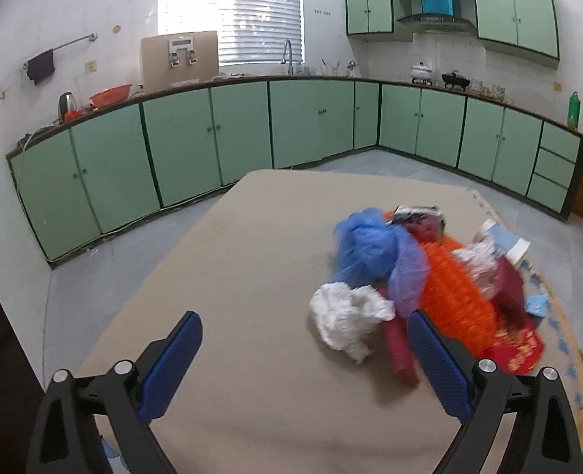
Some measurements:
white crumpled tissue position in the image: [347, 322]
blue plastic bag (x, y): [372, 246]
